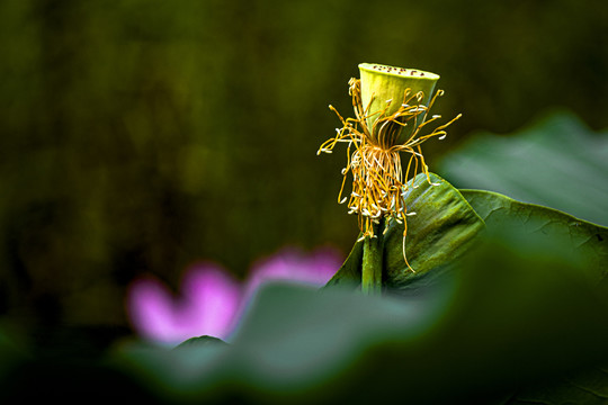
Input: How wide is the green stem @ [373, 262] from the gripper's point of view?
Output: 0.8 cm
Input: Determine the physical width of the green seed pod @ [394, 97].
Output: 3.8 cm
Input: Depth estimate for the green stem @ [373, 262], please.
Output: 44.7 cm
